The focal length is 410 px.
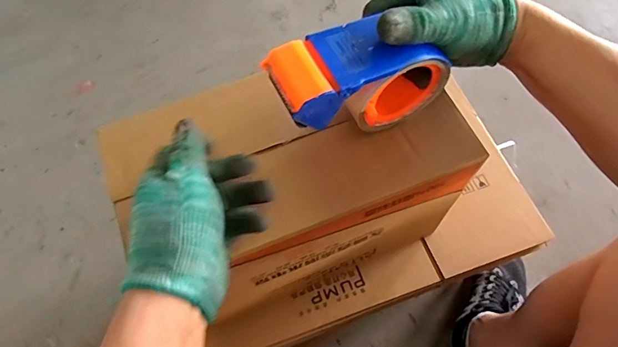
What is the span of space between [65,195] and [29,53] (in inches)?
18.87

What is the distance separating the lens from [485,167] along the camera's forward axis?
608 millimetres

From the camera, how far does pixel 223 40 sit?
1153 millimetres

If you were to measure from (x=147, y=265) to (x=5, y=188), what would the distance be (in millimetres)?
997

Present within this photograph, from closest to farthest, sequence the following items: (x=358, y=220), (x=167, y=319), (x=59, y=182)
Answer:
(x=167, y=319) → (x=358, y=220) → (x=59, y=182)

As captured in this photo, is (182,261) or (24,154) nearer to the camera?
(182,261)

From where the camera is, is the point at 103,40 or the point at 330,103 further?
the point at 103,40

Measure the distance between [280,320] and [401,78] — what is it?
0.337m

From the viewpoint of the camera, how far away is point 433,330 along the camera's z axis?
806mm

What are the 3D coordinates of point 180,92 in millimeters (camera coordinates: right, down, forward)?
(-342, -214, 1094)

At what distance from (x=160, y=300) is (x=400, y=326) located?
66.8 centimetres

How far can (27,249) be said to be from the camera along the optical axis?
928 millimetres

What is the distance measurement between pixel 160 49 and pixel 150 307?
1.032 metres

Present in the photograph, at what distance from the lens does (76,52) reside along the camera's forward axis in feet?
3.759

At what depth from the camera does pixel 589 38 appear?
0.316 meters

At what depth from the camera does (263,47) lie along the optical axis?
3.759 ft

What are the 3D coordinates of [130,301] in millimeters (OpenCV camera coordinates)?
(-102, 74, 237)

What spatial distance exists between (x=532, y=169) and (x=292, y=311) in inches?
27.17

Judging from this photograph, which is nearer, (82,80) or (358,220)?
(358,220)

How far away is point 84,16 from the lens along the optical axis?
3.959ft

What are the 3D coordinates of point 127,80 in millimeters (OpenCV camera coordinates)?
(-483, -248, 1096)

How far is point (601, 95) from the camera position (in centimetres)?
31.1

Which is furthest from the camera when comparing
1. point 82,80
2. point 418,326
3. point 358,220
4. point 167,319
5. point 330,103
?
point 82,80
